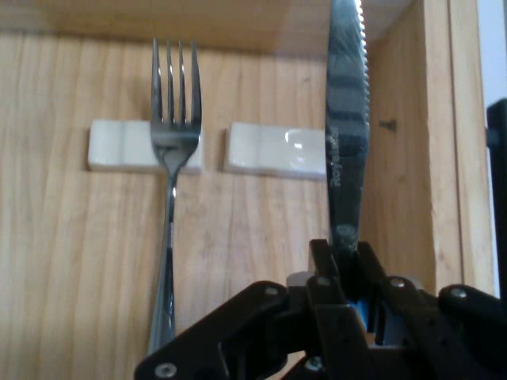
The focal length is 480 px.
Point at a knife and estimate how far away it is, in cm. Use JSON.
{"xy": [346, 150], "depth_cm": 16.4}
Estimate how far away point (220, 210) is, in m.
0.332
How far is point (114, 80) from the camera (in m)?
0.342
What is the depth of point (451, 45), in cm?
27.6
